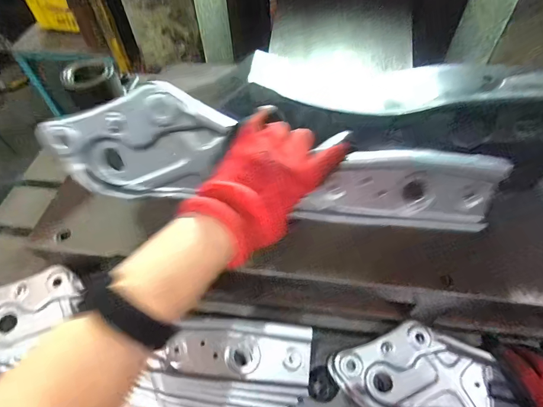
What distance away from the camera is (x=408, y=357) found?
0.454 metres

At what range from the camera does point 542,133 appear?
1.387 feet

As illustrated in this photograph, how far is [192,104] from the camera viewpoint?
31.1 cm

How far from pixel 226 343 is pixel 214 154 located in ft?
0.784

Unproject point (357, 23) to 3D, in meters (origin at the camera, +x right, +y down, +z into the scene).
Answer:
(0.270, -0.567, 1.090)

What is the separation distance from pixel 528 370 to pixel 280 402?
0.976ft

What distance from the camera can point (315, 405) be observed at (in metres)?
0.459

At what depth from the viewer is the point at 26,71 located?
4.163 ft

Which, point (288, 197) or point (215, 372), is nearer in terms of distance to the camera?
point (288, 197)

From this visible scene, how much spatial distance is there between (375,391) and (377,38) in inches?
39.59

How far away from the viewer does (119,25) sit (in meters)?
1.038

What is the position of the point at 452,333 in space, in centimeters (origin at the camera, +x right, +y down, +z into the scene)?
(25.5, 18.3, 48.8)

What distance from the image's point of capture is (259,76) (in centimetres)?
118.5

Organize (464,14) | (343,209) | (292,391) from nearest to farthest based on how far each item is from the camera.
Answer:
(343,209) → (292,391) → (464,14)

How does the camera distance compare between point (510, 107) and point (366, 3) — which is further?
point (366, 3)

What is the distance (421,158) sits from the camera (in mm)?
343

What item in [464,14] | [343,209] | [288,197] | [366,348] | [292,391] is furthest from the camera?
[464,14]

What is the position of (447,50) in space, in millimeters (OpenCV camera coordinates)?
(554, -481, 1089)

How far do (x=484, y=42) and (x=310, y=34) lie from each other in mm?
519

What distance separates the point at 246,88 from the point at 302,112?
0.250 ft

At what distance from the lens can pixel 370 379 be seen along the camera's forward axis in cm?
44.5

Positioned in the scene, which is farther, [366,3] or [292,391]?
[366,3]

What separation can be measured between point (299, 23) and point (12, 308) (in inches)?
42.38
